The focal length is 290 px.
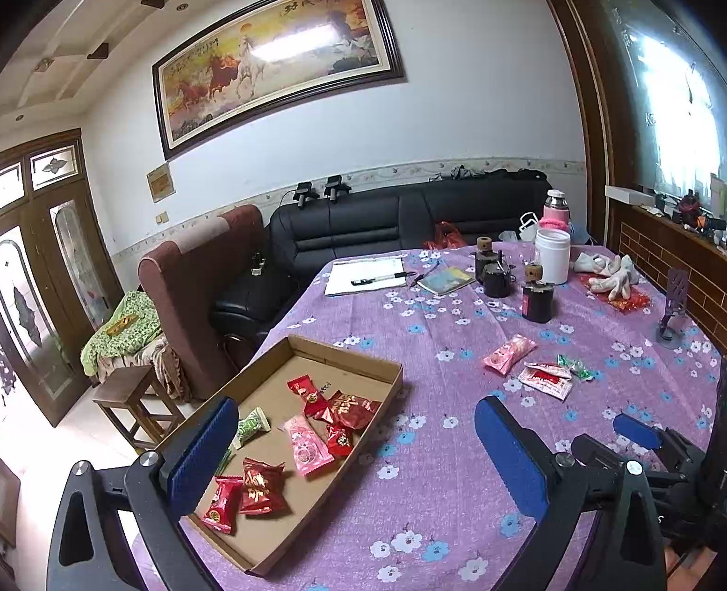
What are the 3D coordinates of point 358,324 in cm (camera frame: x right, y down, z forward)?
(-0.9, 5.4, 53.0)

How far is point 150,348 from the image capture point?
53.07 inches

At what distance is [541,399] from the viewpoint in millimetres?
296

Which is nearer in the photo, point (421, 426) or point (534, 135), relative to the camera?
point (421, 426)

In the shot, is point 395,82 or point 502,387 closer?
point 502,387

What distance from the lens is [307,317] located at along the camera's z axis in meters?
0.577

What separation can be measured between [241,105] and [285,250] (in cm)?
114.4

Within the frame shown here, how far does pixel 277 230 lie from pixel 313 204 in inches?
10.84

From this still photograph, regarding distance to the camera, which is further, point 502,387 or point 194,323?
point 194,323

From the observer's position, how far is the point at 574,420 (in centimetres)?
25.1

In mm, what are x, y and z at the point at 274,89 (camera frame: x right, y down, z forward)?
(-581, -1392, 1496)

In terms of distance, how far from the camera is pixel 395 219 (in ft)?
5.115

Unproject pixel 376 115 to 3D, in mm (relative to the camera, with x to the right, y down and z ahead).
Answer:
(84, -1127, 1542)

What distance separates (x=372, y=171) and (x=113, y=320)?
245.8 cm

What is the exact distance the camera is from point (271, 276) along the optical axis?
1603 mm

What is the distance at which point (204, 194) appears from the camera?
1.909m

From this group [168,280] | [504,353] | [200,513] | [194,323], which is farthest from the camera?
[194,323]

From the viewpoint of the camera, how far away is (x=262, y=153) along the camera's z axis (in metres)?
1.728

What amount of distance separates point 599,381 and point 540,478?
1.215 ft

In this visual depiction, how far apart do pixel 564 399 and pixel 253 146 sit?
210.9 cm

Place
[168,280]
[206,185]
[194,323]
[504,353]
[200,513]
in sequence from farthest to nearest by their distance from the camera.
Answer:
[206,185] > [194,323] > [168,280] > [504,353] > [200,513]

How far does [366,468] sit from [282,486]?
9.3cm

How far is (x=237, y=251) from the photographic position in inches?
63.10
